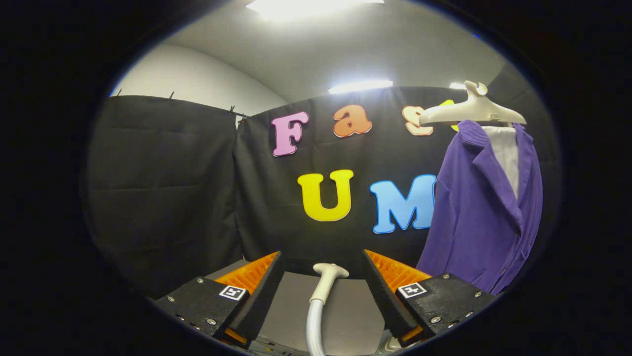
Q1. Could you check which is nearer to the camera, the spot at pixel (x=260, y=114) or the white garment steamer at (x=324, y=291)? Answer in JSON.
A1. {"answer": "white garment steamer at (x=324, y=291)"}

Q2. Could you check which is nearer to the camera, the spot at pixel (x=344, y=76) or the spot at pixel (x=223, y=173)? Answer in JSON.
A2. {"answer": "spot at pixel (x=223, y=173)"}

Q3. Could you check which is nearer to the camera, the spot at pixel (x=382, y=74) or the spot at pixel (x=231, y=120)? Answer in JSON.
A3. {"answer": "spot at pixel (x=231, y=120)"}

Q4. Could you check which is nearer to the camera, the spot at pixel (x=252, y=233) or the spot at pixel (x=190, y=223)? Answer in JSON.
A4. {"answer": "spot at pixel (x=190, y=223)"}

